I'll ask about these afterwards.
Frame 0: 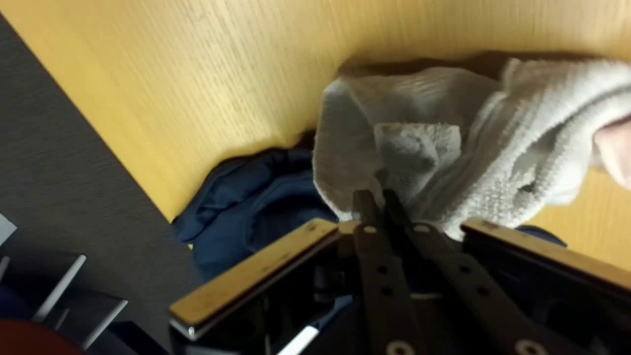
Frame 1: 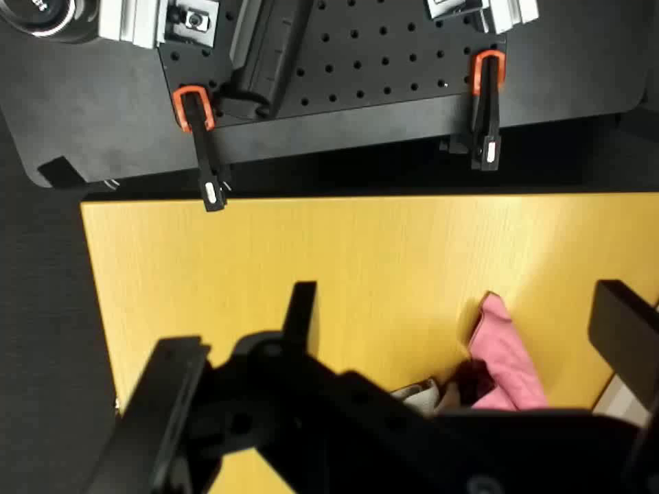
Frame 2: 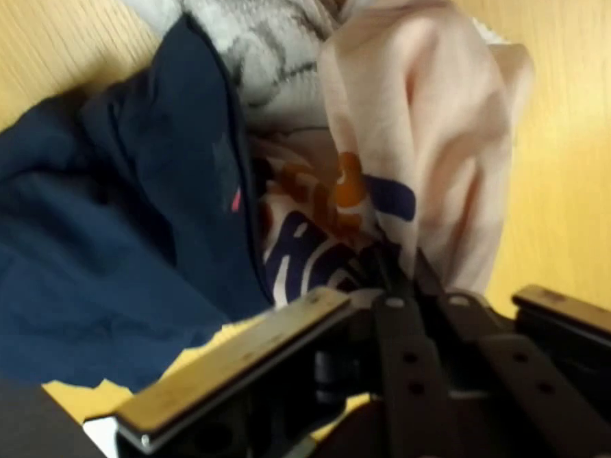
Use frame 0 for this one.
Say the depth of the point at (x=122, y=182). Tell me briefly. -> 148.9 cm from the camera.
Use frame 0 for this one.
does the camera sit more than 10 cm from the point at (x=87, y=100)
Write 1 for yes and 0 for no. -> 1
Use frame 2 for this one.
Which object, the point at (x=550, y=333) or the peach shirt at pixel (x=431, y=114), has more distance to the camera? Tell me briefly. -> The more distant is the peach shirt at pixel (x=431, y=114).
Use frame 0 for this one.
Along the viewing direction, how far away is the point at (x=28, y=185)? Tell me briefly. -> Close to 155.3 cm.
